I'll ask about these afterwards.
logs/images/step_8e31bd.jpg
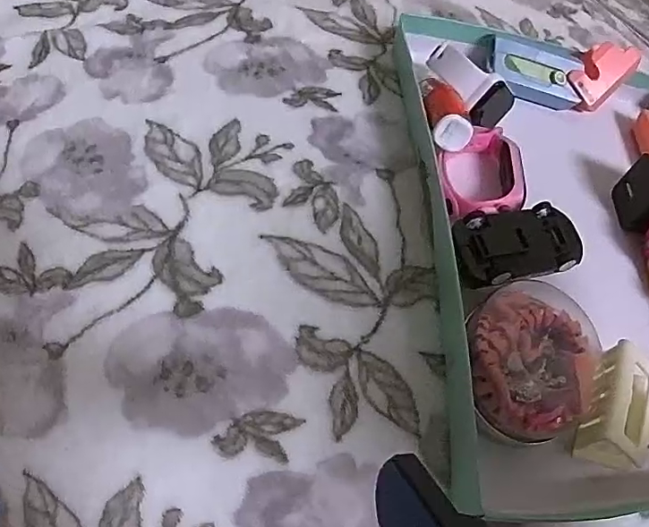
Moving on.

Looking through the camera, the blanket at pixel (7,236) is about 10 inches away.
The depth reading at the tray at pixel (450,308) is 10 inches.
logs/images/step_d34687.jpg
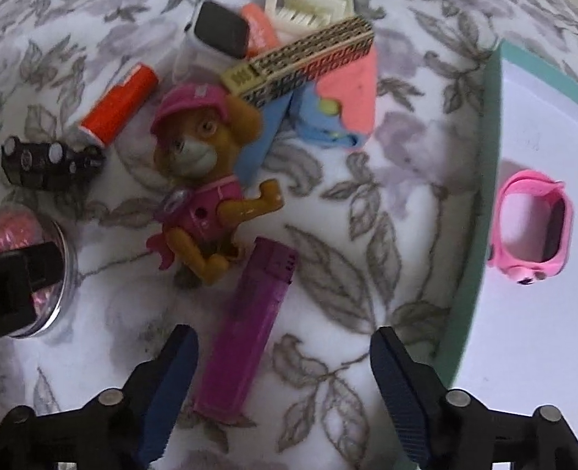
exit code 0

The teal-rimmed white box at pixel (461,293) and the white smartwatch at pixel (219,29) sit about 7 inches from each other.
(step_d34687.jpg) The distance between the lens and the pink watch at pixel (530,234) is 6 inches.
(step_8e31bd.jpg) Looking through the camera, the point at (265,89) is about 13 inches away.
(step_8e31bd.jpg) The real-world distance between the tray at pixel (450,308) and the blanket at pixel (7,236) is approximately 9 inches.
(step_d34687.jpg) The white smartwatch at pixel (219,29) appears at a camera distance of 6 inches.
